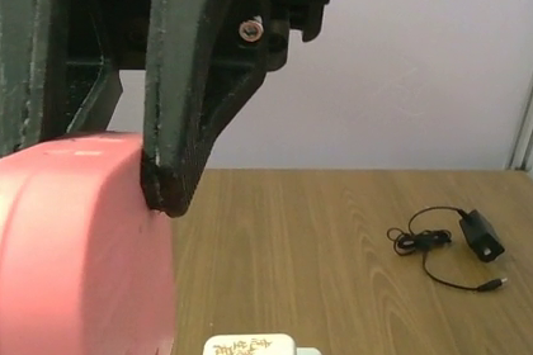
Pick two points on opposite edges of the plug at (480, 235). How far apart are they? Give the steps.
Real size ≈ 5.9 cm
Opposite edges: (467, 213), (494, 259)
Size in pixels = √((494 − 467)² + (259 − 213)²) = 53 px
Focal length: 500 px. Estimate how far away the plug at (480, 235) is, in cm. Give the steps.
Distance from the camera = focal length × real size ÷ size in pixels = 500 × 5.9 ÷ 53 = 55.7 cm
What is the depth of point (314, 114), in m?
0.730
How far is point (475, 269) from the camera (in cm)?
53.3
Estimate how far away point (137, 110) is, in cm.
69.8
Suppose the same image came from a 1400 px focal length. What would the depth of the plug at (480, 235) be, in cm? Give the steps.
Distance from the camera = focal length × real size ÷ size in pixels = 1400 × 5.9 ÷ 53 = 155.8 cm
